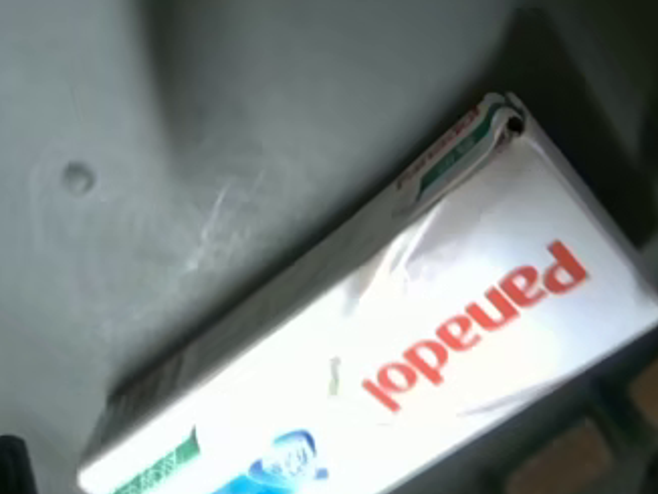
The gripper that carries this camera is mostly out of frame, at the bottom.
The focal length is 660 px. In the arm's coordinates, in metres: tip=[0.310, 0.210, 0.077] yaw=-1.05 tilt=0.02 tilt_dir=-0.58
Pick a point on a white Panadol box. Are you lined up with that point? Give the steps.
White Panadol box: pixel (386, 363)
Where the gripper would land: (324, 334)
Offset right in the image: about 0.013 m
Offset up in the image: about -0.006 m
Image right, in the arm's axes = (cos(yaw), sin(yaw)) = (cos(-1.05), sin(-1.05)) = (0.498, -0.867)
Image up, in the arm's axes = (-sin(yaw), cos(yaw)) = (0.867, 0.498)
Move = offset right * image right + offset up * image up = 0.013 * (0.498, -0.867) + (-0.006) * (0.867, 0.498) = (0.001, -0.014) m
Goal = tip + move = (0.310, 0.210) + (0.001, -0.014) = (0.311, 0.196) m
Length of the move = sqrt(0.001^2 + (-0.014)^2) = 0.014 m
Lined up (within 0.02 m)? 0.014 < 0.02, so yes
